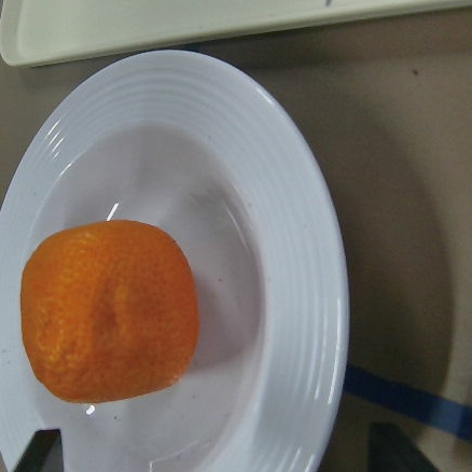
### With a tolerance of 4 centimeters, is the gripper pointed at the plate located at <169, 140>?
no

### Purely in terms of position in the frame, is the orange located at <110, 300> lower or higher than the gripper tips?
higher

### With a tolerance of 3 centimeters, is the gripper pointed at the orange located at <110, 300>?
no

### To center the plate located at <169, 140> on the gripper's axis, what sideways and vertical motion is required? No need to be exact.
left 1 centimeter / up 10 centimeters

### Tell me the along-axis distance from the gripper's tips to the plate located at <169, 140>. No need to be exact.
6 centimeters

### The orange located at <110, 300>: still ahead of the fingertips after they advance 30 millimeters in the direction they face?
no

